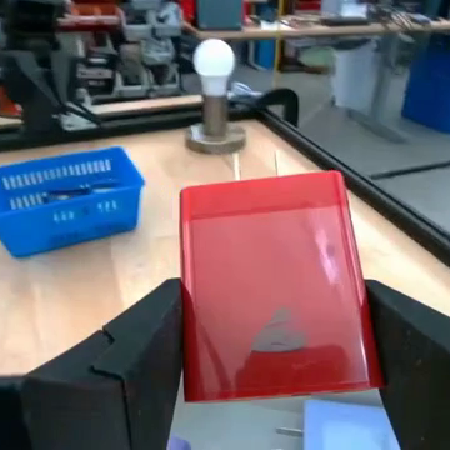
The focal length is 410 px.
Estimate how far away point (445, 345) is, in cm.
6.7
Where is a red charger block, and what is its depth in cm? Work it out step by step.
Pixel: (276, 311)
Edges: (266, 179), (284, 394)
Span in pixels = √((284 - 266)² + (394 - 179)²) = 216 px
Real span ≈ 5.5 cm
Distance from the camera = focal length × real span / span in pixels = 410 × 5.5 / 216 = 10.4 cm
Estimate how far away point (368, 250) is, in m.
0.417
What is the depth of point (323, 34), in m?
2.252
